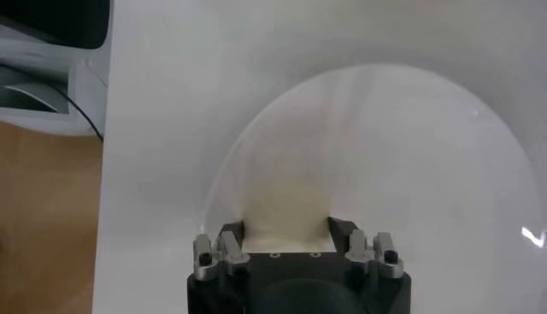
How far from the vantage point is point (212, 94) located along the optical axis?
244 millimetres

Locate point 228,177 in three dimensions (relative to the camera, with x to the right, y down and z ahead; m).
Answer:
(-0.038, 0.013, 0.227)

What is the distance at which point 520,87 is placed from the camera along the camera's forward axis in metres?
0.28

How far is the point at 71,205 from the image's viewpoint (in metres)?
0.90

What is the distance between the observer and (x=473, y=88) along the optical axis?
272mm

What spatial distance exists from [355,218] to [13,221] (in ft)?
3.64

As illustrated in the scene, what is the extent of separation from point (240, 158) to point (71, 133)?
0.80 meters

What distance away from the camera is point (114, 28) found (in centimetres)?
23.5

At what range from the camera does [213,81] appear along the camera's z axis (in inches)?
9.62

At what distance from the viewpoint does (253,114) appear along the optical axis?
0.25 meters

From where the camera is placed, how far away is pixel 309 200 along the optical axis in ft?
0.81

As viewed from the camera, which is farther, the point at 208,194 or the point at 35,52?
the point at 35,52

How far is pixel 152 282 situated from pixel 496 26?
403 mm

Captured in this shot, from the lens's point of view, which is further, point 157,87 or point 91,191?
point 91,191

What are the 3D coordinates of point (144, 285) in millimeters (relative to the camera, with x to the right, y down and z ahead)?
(-113, 106, 240)

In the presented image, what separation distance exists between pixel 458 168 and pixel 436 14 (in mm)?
149

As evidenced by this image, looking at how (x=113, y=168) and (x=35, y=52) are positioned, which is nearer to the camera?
(x=113, y=168)

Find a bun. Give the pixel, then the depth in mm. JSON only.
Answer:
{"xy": [286, 218], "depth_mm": 262}

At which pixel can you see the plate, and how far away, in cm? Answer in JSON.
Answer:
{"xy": [410, 153], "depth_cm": 25.7}
